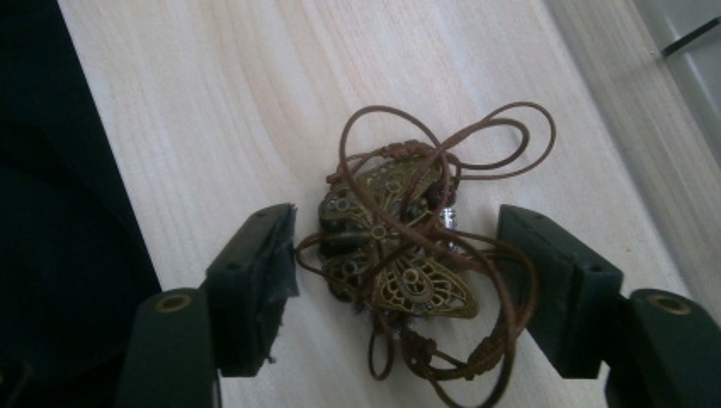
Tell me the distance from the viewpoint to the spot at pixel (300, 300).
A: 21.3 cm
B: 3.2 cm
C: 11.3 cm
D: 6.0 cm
C
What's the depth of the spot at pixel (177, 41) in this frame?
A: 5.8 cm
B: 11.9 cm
B
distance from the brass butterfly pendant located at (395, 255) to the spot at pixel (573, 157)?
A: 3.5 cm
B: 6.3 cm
B
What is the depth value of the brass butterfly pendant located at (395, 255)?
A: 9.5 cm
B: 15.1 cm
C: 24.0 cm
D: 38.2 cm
A
